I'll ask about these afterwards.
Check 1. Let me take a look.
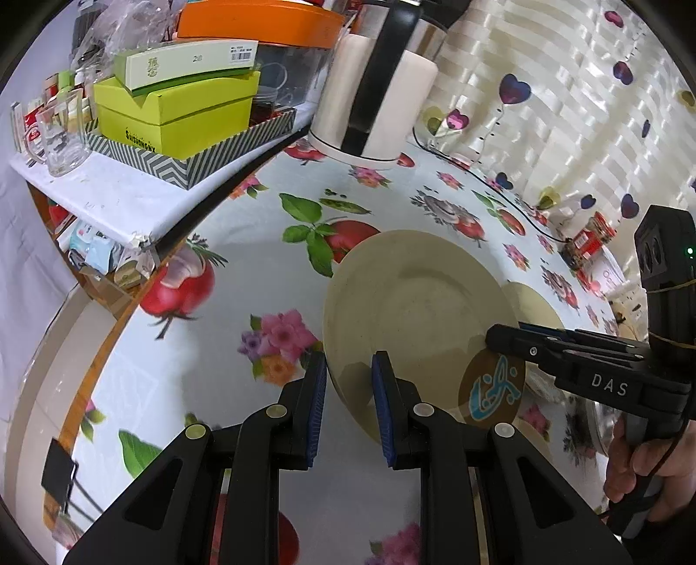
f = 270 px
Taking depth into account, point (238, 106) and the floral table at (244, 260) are 22.2 centimeters apart.
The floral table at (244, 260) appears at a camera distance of 20.1 centimeters.
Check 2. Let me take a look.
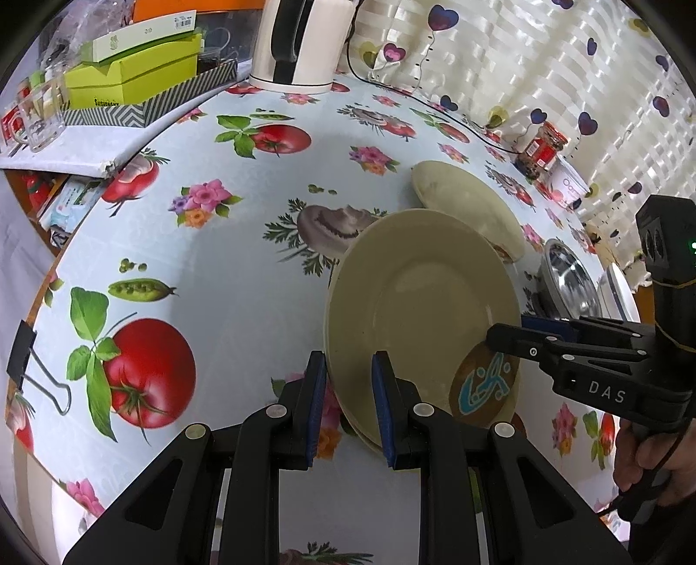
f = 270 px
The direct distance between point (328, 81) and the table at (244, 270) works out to 37.0 centimeters.
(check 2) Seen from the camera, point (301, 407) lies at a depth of 7.9 centimeters.
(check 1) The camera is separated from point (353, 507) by 12.5 centimeters.
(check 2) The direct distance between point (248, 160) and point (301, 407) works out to 22.6 centimeters.
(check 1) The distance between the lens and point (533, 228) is 44.8 centimeters.
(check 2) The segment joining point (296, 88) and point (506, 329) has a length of 41.1 centimeters.
